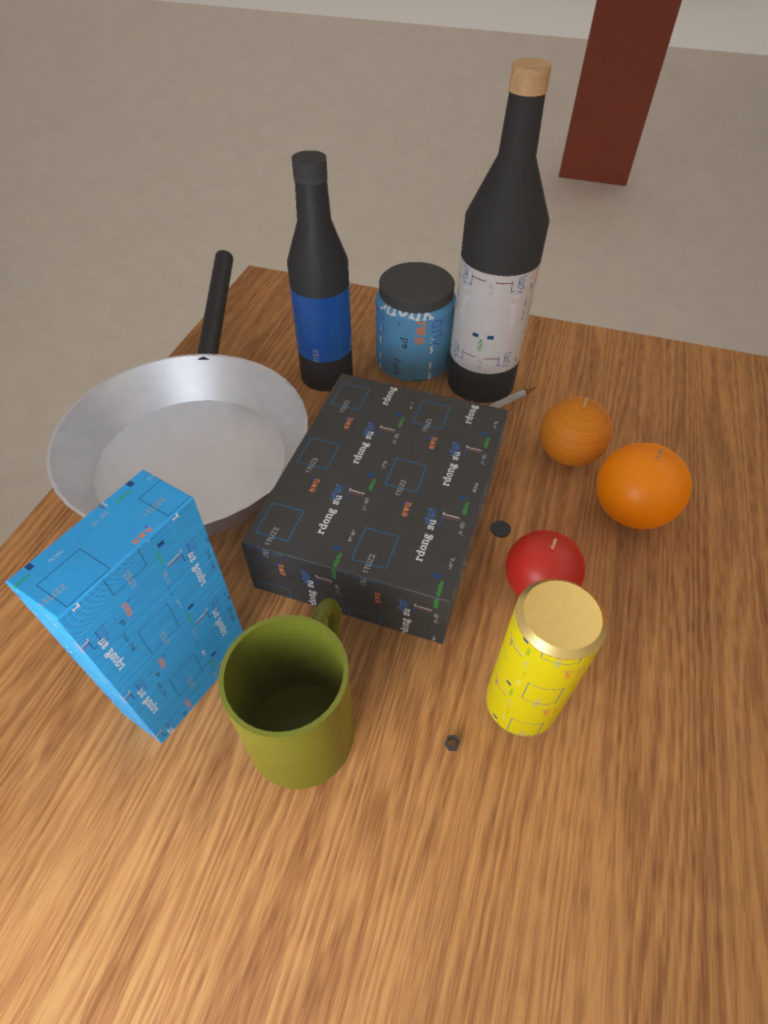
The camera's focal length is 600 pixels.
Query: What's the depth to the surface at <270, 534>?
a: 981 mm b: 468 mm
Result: b: 468 mm
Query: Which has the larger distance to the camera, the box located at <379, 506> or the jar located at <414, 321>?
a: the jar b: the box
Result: a: the jar
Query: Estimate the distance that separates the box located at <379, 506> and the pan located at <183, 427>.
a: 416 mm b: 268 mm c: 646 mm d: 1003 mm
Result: b: 268 mm
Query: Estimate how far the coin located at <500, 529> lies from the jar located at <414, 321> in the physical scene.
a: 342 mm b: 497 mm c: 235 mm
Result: c: 235 mm
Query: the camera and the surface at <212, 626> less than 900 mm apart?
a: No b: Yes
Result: b: Yes
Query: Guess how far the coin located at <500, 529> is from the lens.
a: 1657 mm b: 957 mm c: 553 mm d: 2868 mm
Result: c: 553 mm
